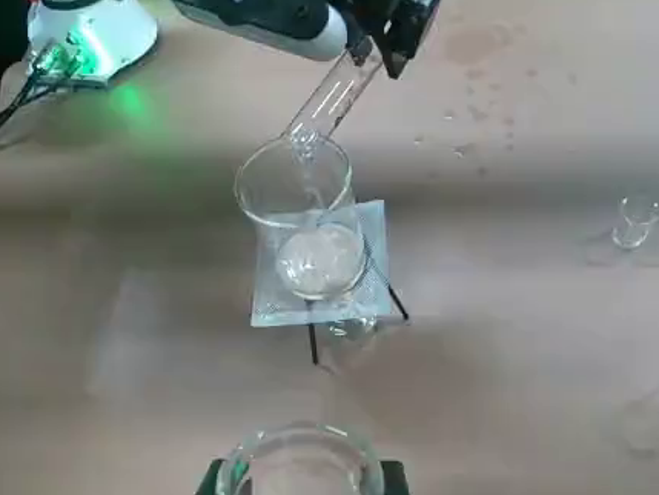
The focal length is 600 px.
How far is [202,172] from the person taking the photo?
2.746 feet

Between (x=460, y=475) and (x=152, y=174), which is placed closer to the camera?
(x=460, y=475)

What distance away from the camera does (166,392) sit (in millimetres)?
660

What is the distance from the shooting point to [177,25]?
104.2cm

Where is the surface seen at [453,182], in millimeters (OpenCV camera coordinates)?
(155, -81, 744)

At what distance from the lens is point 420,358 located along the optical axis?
62.5 cm

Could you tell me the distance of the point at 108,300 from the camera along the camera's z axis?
0.746 meters

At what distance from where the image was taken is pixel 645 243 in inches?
25.49

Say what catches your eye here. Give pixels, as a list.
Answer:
- glass beaker (297,200)

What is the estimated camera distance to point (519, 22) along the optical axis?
0.882 metres

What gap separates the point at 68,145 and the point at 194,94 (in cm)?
20.7

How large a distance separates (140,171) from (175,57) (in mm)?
242

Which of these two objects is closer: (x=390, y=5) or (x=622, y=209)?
(x=390, y=5)

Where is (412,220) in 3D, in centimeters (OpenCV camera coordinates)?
(10.1, -3.2, 72.4)

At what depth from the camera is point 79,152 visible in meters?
0.911

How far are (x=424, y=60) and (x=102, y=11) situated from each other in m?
0.494

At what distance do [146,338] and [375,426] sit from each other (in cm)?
29.5

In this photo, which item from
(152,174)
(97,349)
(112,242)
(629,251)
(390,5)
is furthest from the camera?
(152,174)
